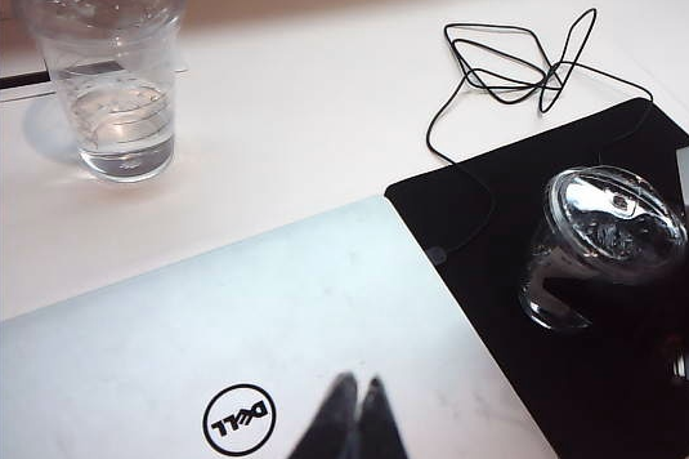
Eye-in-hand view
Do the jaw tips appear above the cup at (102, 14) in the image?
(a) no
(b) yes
a
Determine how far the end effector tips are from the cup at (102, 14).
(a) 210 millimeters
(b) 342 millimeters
b
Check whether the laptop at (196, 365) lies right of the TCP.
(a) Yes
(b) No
b
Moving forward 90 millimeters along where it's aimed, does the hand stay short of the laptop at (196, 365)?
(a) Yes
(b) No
a
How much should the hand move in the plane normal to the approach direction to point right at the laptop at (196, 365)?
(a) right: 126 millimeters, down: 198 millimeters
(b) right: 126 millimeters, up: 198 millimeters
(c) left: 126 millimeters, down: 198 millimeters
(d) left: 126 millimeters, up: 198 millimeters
c
